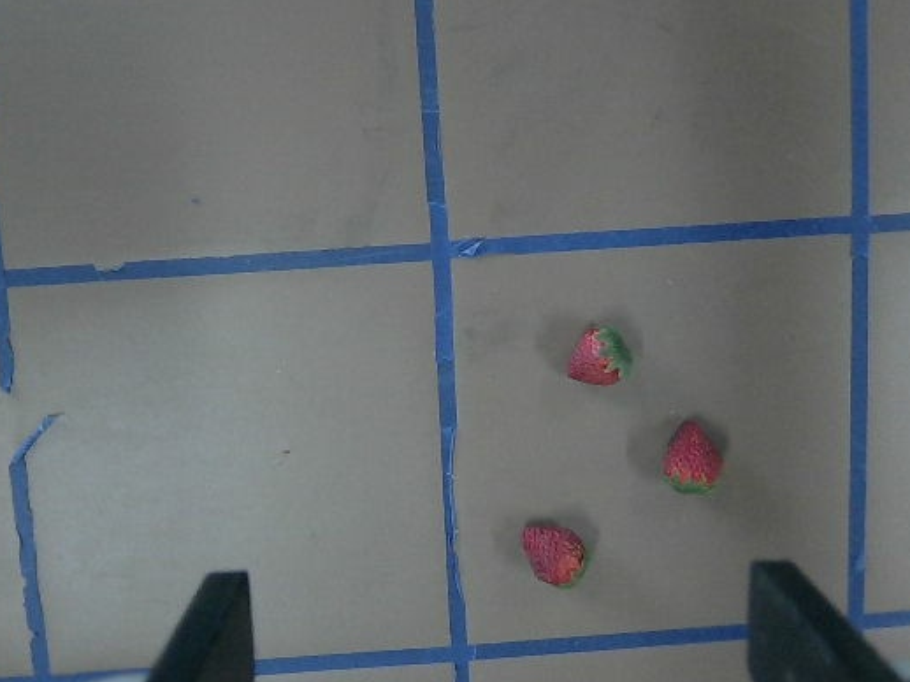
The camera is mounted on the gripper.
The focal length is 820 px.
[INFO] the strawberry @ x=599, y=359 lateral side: Right.
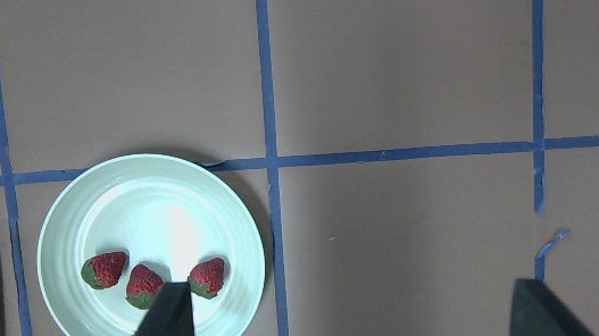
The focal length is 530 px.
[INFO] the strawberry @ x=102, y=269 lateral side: Left.
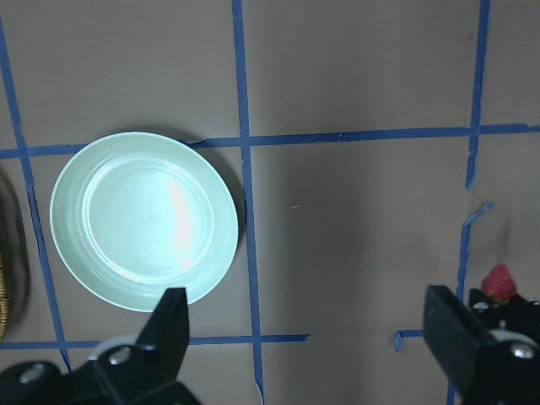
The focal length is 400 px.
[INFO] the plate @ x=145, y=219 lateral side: Left.
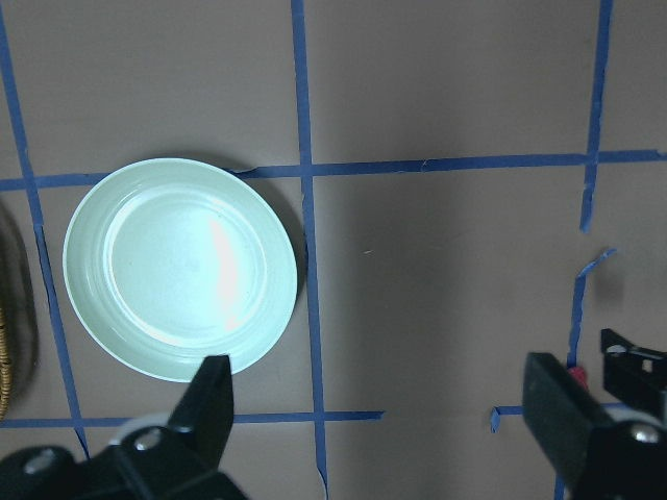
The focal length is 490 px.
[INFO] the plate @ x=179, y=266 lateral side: Left.
